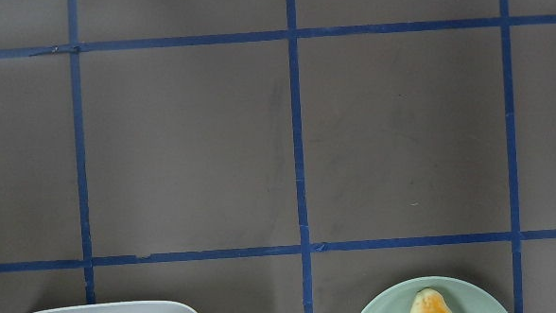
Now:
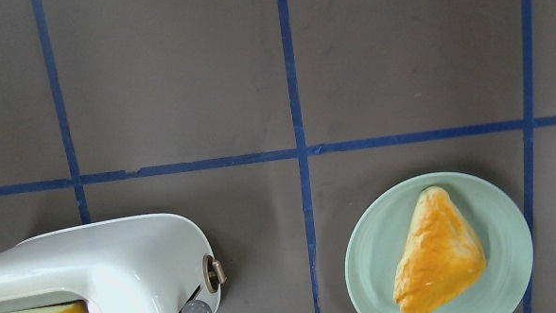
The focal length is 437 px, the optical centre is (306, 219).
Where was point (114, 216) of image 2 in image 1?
[119, 299]
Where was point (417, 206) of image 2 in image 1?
[413, 307]
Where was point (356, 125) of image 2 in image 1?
[357, 227]
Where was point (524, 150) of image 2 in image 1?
[513, 260]
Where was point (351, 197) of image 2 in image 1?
[350, 294]
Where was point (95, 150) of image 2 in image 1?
[110, 235]
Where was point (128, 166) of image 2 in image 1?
[139, 252]
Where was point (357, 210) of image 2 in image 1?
[355, 307]
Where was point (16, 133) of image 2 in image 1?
[37, 214]
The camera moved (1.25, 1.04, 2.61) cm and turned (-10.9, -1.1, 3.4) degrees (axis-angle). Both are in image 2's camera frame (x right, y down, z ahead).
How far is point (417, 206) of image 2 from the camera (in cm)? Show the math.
Match in image 1: (413, 307)
Lens distortion: small
Without the rotation = (413, 307) rotated by (10.9, 1.1, -3.4) degrees = (422, 216)
Shift in y = 216 − 206 = 10 px
Pixels from centre = 216 − 219 = -3 px
Depth = (focal length × move down − pixels from centre × move ahead) / shift = (437 × 1.04 − (-3) × 2.61) / 10 = (454.48 − (-7.83)) / 10 = 462.31 / 10 = 46.2 cm
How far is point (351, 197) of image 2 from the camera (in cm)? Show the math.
Match in image 1: (350, 294)
Lens distortion: small
Without the rotation = (350, 294) rotated by (10.9, 1.1, -3.4) degrees = (360, 207)
Shift in y = 207 − 197 = 10 px
Pixels from centre = 207 − 219 = -12 px
Depth = (focal length × move down − pixels from centre × move ahead) / shift = (437 × 1.04 − (-12) × 2.61) / 10 = (454.48 − (-31.32)) / 10 = 485.8 / 10 = 48.6 cm
